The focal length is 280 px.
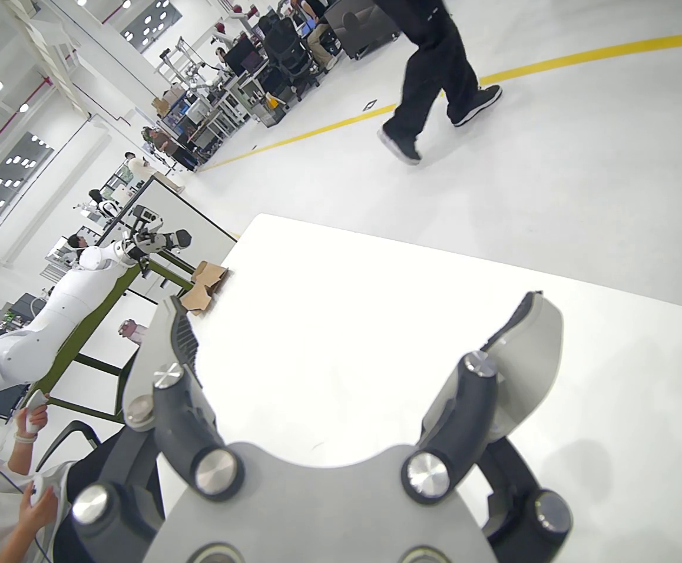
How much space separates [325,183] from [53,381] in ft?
6.12

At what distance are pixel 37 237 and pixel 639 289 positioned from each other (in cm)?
683.7

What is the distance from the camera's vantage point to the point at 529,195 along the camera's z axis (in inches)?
41.59

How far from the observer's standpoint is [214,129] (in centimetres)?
455.5

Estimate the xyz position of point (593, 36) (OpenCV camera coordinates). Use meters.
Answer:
(1.314, -1.271, 1.265)

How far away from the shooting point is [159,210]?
156.1cm

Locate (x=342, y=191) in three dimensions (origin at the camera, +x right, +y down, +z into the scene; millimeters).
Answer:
(10, -631, 1919)

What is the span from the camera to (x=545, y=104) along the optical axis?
4.058 ft

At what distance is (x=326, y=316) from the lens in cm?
45.9

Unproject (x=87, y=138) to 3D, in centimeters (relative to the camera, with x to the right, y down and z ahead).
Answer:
(-446.1, -251.9, 452.5)

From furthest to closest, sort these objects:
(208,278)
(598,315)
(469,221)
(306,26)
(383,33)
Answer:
(306,26) → (383,33) → (469,221) → (208,278) → (598,315)

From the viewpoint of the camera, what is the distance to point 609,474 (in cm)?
18.6

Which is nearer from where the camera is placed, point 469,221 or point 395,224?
point 469,221

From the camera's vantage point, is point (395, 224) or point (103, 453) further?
point (395, 224)

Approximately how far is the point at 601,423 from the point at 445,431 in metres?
0.24

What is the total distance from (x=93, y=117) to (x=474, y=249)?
264.11 inches

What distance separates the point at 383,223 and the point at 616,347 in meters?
1.33

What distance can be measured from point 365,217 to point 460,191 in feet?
1.75

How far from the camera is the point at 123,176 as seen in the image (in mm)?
4046

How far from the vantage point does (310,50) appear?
3.42m

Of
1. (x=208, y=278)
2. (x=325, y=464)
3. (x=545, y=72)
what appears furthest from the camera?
(x=545, y=72)

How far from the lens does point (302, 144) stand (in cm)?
288.0

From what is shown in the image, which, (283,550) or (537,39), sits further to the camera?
(537,39)
